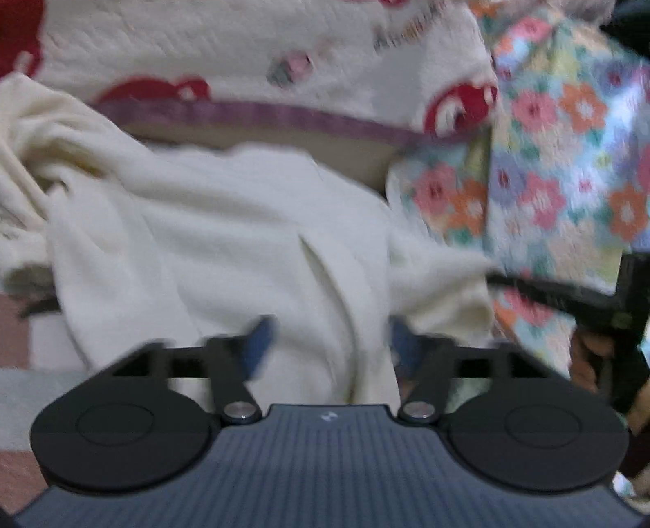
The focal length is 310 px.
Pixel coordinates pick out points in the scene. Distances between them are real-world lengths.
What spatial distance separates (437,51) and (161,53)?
55.6 centimetres

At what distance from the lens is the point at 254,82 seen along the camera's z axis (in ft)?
1.418

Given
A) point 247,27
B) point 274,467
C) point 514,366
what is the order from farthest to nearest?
point 247,27, point 514,366, point 274,467

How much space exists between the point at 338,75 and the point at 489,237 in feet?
1.970

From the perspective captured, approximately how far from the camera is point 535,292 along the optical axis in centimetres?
23.4

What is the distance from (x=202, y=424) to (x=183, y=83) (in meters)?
0.484

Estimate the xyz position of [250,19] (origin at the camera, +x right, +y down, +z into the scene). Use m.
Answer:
(-0.115, -0.369, 0.342)

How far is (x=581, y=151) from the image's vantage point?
0.603 metres

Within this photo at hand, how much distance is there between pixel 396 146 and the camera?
692mm

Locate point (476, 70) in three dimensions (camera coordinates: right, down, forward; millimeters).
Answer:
(383, -489, 587)

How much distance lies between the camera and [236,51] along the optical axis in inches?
14.74

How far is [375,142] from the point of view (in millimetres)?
652

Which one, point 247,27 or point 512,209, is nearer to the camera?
point 247,27

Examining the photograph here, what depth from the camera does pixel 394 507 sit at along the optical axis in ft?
0.121

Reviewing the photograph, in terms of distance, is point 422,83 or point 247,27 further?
point 422,83

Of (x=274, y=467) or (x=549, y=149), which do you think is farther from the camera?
(x=549, y=149)

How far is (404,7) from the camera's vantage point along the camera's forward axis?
42.0cm

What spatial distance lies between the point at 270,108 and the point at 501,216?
67.7cm

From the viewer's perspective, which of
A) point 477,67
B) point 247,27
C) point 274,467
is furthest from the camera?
point 477,67

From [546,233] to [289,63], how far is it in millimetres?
762

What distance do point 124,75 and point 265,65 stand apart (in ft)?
0.751

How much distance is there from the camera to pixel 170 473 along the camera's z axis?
0.040 meters

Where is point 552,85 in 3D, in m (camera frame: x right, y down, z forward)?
(0.722, -0.563, 0.637)
